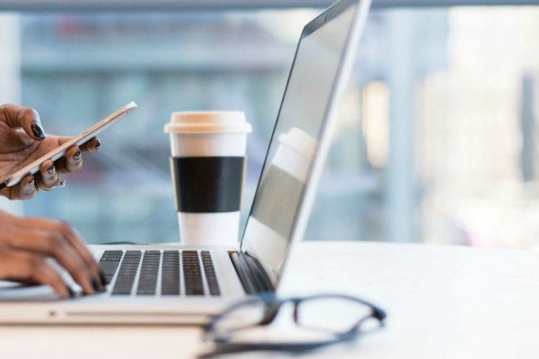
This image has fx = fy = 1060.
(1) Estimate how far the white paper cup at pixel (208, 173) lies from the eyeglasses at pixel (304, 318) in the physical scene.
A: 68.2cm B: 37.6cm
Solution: B
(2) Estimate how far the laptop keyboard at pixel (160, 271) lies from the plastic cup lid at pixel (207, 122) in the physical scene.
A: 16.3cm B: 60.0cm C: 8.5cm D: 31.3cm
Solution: D
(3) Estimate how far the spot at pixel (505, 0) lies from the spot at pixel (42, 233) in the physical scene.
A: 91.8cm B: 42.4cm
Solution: A
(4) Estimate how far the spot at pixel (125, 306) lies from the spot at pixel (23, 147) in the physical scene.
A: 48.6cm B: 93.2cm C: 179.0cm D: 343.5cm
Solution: A
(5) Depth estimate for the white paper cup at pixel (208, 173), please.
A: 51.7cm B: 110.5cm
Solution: B
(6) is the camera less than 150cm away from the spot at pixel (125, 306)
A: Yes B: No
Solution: A
